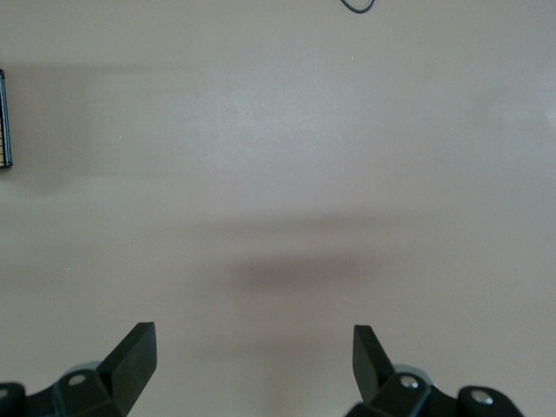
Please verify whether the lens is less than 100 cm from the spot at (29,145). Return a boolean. true
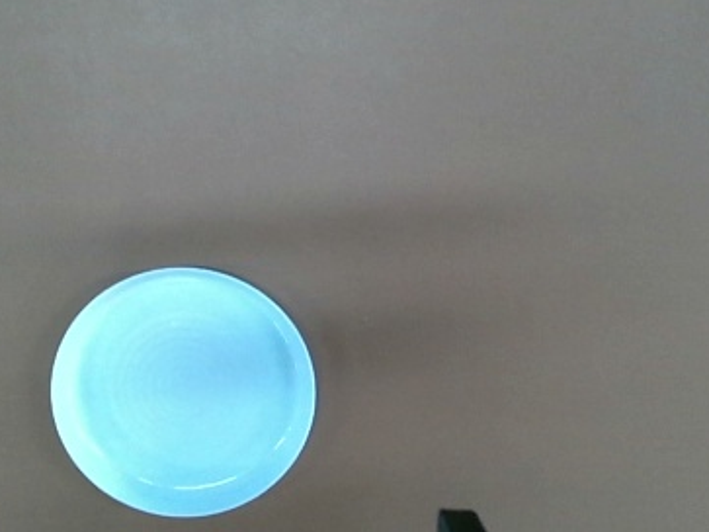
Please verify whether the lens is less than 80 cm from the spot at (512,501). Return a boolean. true
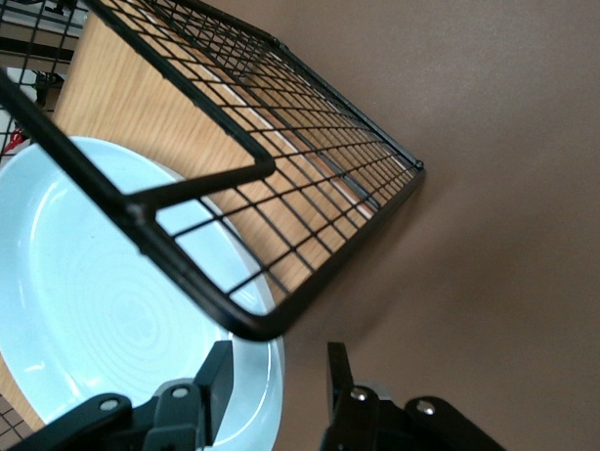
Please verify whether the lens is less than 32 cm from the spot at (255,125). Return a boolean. true
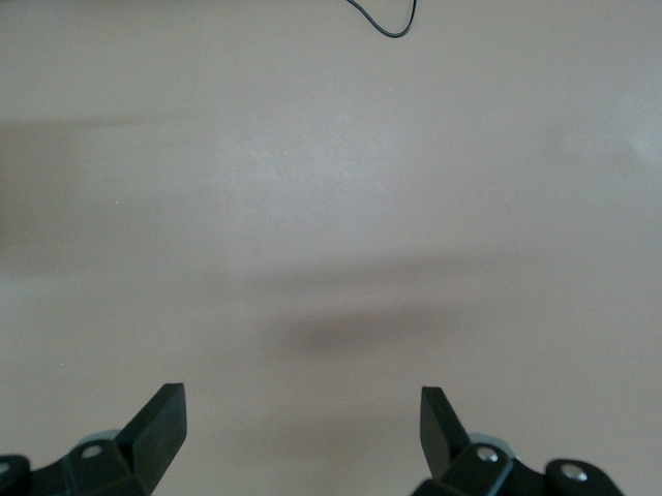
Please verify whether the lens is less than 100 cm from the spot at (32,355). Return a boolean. true
